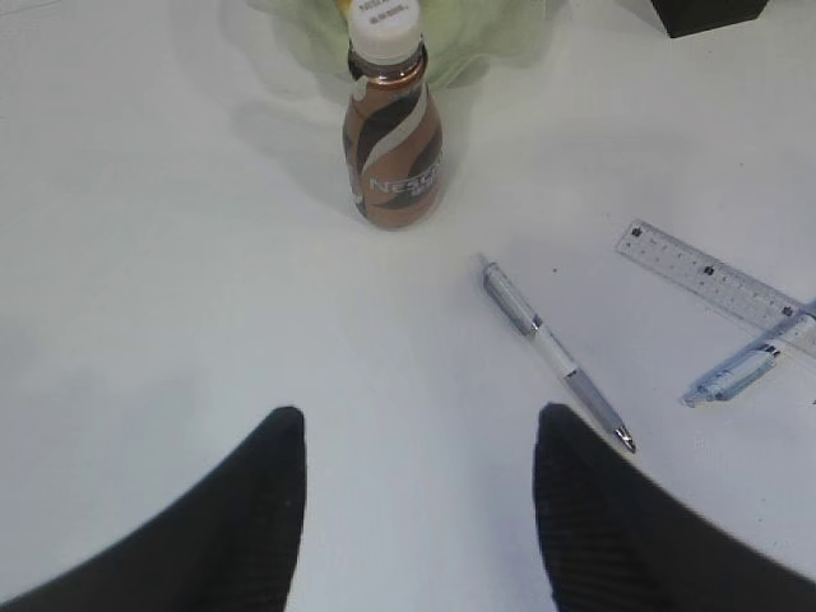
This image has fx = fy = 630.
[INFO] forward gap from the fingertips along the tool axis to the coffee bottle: 221 mm
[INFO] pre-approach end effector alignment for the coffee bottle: left 13 mm, up 37 mm
